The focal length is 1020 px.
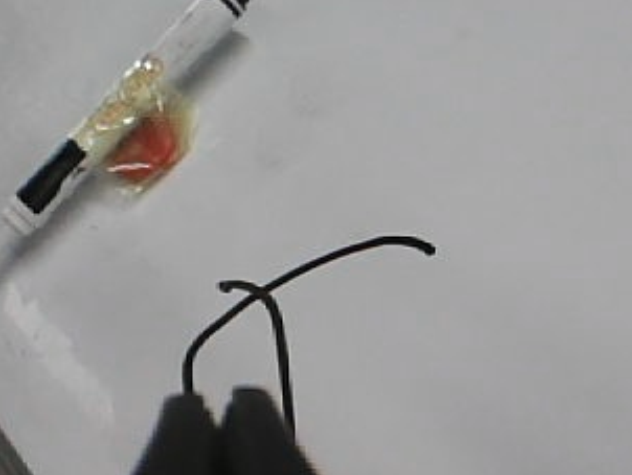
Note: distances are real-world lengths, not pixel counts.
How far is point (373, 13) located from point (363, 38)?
0.01m

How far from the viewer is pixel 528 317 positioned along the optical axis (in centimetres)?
31.2

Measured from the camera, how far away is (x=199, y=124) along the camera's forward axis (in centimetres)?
37.0

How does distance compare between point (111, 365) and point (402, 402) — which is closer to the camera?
point (402, 402)

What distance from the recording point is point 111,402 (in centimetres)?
33.7

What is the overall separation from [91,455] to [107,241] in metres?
0.07

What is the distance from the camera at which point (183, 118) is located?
0.37m

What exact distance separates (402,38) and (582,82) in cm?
6.3

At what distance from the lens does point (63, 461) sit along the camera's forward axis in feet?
1.09

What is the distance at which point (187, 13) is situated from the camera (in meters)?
0.38

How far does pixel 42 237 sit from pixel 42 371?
2.01 inches

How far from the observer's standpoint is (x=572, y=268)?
0.31 m

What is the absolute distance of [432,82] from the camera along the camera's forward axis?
13.79 inches

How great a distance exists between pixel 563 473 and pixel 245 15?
0.20 metres

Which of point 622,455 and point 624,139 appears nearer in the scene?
point 622,455

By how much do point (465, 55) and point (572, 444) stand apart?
13.2 cm

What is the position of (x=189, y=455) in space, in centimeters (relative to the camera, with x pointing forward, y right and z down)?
(9.5, -1.2, 2.0)

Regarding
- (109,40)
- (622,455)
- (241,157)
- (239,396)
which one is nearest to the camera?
(239,396)

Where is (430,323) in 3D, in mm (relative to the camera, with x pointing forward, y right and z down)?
(319, 35, 26)

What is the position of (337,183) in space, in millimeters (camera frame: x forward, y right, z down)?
(346, 7, -18)

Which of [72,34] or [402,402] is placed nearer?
[402,402]

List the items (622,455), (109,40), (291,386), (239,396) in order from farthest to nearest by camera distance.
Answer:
(109,40), (291,386), (622,455), (239,396)

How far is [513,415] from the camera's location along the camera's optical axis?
30.3 cm
